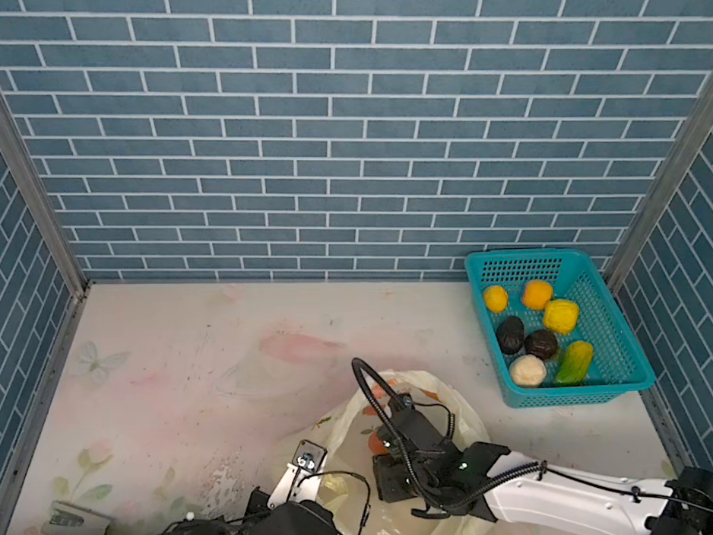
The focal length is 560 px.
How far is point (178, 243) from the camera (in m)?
1.20
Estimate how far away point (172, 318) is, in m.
1.18
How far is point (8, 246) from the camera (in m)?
1.02
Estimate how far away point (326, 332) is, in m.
1.16
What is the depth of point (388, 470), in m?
0.79
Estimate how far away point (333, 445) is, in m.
0.71
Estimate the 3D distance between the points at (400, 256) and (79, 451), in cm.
75.1
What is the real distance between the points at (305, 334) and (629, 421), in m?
0.63
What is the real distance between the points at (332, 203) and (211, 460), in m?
0.54
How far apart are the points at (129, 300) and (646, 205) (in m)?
1.09
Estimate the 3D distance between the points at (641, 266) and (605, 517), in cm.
84.8
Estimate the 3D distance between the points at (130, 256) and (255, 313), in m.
0.31
